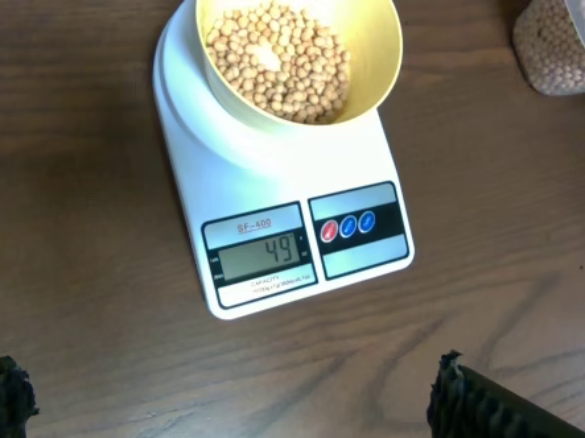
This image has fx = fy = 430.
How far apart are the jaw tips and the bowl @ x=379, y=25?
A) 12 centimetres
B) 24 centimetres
B
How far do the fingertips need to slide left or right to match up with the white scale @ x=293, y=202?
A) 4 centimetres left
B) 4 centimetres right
B
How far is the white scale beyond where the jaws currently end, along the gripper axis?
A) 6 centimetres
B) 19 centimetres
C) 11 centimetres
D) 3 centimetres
B
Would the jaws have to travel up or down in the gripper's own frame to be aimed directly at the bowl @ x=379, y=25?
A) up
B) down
A
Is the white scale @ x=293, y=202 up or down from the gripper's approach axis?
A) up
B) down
B
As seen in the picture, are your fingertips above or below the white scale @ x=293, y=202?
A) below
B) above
A
